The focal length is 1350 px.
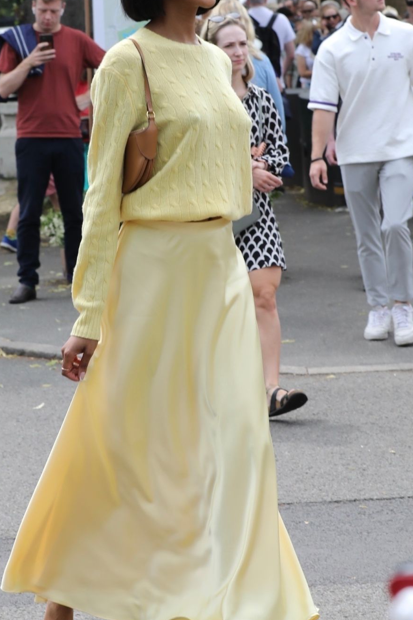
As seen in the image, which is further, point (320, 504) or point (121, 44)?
point (320, 504)

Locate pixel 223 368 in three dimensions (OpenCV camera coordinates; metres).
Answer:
(0.04, 0.16, 3.61)

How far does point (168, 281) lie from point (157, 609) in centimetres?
87

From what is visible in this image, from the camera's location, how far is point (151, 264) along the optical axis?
144 inches

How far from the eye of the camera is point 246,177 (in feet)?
12.6

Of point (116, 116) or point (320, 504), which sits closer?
point (116, 116)

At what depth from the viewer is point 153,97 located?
3580 mm

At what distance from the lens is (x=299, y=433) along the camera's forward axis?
6391 millimetres

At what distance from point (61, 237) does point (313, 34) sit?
700cm

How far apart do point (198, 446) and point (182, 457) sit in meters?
0.05

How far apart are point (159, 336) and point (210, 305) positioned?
0.53 ft

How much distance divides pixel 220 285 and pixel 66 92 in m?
6.23

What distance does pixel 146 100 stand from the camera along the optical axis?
357 centimetres

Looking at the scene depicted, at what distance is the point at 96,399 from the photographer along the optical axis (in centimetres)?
366

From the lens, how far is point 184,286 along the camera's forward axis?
12.0 ft

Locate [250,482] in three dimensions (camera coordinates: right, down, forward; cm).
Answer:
(11, 45, 351)

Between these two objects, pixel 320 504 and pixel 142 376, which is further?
pixel 320 504

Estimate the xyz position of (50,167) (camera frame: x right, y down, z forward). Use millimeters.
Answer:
(-1128, -1030, 9750)

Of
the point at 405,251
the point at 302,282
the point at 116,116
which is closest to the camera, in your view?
the point at 116,116

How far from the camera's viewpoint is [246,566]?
3464mm

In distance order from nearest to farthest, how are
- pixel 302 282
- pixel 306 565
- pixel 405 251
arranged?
pixel 306 565 < pixel 405 251 < pixel 302 282

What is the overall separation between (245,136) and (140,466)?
960 millimetres

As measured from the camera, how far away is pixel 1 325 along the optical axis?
356 inches
